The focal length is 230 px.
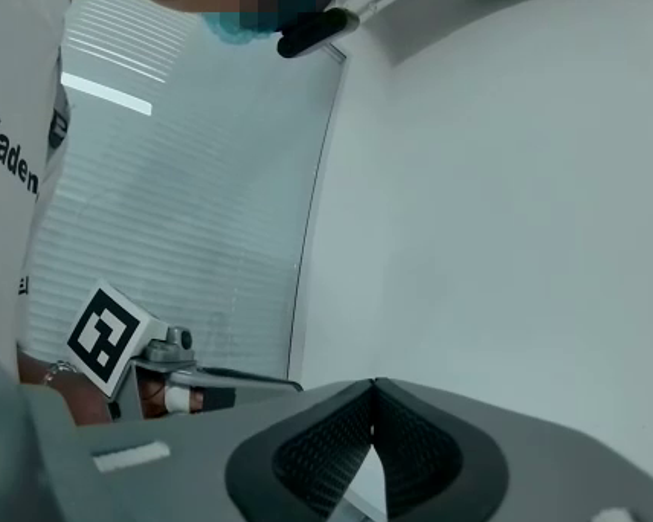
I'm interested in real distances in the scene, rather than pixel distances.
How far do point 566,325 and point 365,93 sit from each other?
3.566 ft

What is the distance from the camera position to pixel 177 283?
0.49 meters

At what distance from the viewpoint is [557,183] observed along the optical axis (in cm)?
37.5

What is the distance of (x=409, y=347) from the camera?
623 millimetres

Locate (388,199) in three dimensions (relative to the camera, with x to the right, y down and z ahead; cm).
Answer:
(22.2, -23.2, 81.7)

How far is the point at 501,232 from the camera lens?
48.0 cm

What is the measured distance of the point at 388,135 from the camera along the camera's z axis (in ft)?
2.95

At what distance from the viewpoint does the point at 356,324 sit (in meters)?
0.70

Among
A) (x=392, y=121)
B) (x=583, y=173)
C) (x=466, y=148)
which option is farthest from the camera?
(x=392, y=121)

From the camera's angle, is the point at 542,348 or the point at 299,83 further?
the point at 299,83

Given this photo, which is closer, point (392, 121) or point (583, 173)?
point (583, 173)

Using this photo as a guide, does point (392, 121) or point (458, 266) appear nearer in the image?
point (458, 266)

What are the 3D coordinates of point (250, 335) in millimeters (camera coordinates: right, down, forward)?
(-191, 180, 561)

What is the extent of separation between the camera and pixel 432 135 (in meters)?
0.72

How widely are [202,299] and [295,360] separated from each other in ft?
0.91

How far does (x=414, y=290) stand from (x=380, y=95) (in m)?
0.91

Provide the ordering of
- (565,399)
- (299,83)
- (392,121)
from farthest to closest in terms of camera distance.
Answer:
(392,121) > (299,83) > (565,399)

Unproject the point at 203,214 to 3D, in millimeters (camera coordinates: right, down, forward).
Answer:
(-293, -110, 537)

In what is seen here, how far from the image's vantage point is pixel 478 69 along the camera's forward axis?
2.006 feet

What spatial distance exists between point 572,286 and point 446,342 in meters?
0.35

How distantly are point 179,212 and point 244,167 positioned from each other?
0.20 metres

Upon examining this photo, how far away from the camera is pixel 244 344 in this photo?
0.55m

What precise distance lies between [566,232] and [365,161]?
685 millimetres
